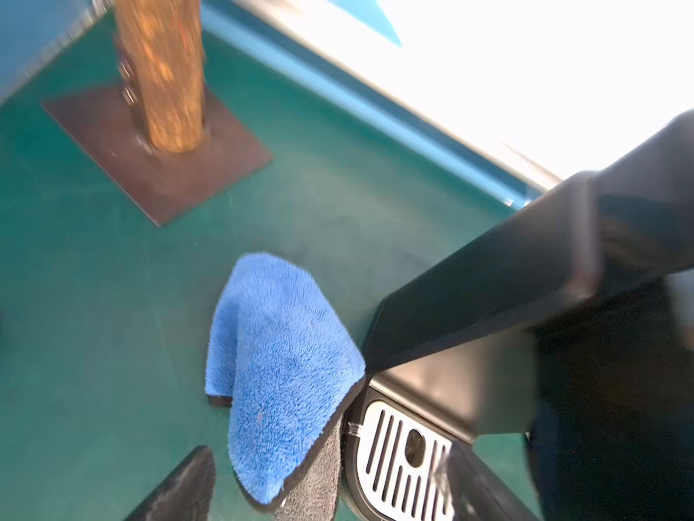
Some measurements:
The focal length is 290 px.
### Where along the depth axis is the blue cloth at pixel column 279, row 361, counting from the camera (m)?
0.162 metres

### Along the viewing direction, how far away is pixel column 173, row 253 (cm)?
24.1 centimetres

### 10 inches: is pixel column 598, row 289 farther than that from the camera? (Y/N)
N

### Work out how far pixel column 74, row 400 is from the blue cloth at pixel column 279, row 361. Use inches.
5.6 inches

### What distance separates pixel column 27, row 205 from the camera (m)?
0.209 metres

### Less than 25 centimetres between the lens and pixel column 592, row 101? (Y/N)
N

